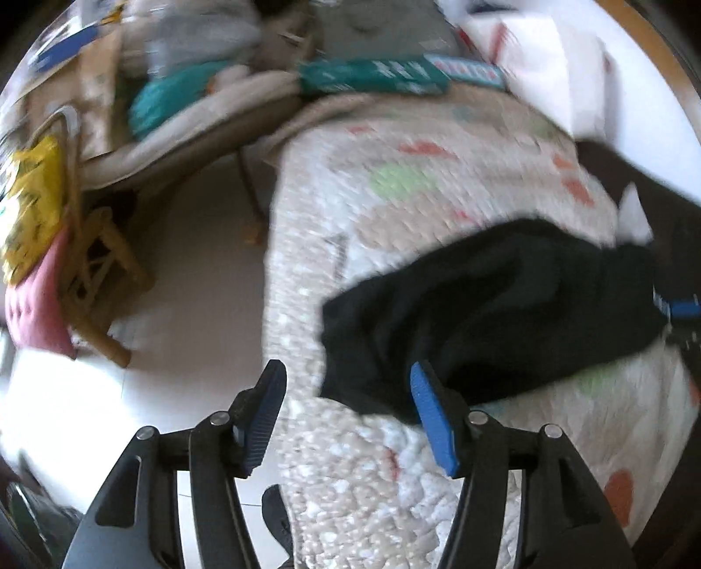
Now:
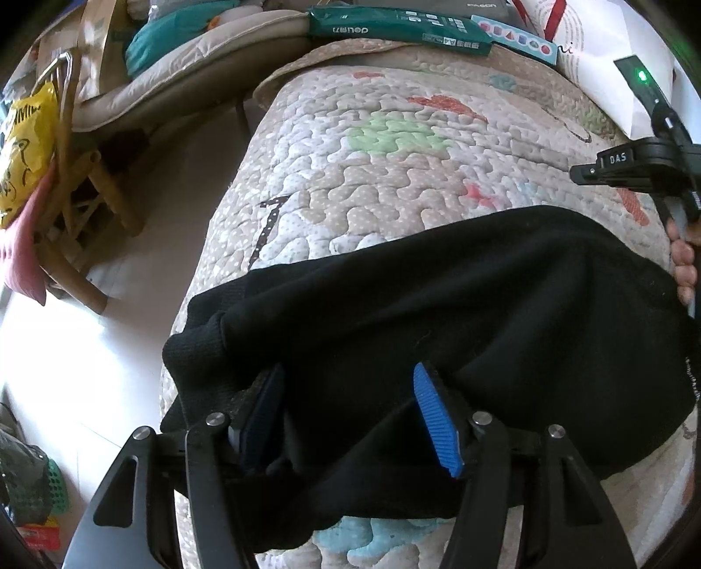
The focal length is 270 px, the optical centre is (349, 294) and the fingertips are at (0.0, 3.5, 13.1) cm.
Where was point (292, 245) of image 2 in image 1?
[362, 264]
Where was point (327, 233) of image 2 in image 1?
[385, 254]
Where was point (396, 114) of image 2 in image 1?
[393, 162]
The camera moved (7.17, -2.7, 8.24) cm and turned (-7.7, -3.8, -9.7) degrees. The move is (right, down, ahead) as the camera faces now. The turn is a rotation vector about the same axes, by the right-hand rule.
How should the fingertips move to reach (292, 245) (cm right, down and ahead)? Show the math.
In image 1: (362, 264)
Lens distortion: small
Corrected for the turn = (362, 264) rotated by (7.7, 3.8, 9.7) degrees = (389, 231)
Shift in x = 389 − 292 = 97 px
Pixels from centre = 389 − 349 = 40 px
Depth = (focal length × move right − pixels from centre × move ahead) ÷ shift = (270 × 7.17 − 40 × 8.24) ÷ 97 = (1935.9 − 329.6) ÷ 97 = 1606.3 ÷ 97 = 16.6 cm
Right of the camera = (x − centre x) × depth ÷ focal length = (292 − 349) × 16.6 ÷ 270 = -3.5 cm
Down from the camera = (y − centre y) × depth ÷ focal length = (245 − 294) × 16.6 ÷ 270 = -3.0 cm
Offset = (right, down, depth) − fingertips = (-3.5, -3.0, 16.6) − (0.0, 3.5, 13.1) = (-3.5, -6.5, 3.5) cm
Would closing now pinch that exact spot? no
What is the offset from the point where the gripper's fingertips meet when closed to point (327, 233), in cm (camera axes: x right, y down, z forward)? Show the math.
In image 1: (385, 254)
Lens distortion: small
Corrected for the turn = (385, 254) rotated by (7.7, 3.8, 9.7) degrees = (414, 224)
Shift in x = 414 − 327 = 87 px
Pixels from centre = 414 − 349 = 65 px
Depth = (focal length × move right − pixels from centre × move ahead) ÷ shift = (270 × 7.17 − 65 × 8.24) ÷ 87 = (1935.9 − 535.6) ÷ 87 = 1400.3 ÷ 87 = 16.1 cm
Right of the camera = (x − centre x) × depth ÷ focal length = (327 − 349) × 16.1 ÷ 270 = -1.3 cm
Down from the camera = (y − centre y) × depth ÷ focal length = (233 − 294) × 16.1 ÷ 270 = -3.6 cm
Offset = (right, down, depth) − fingertips = (-1.3, -3.6, 16.1) − (0.0, 3.5, 13.1) = (-1.3, -7.1, 3.0) cm
Would closing now pinch that exact spot? no
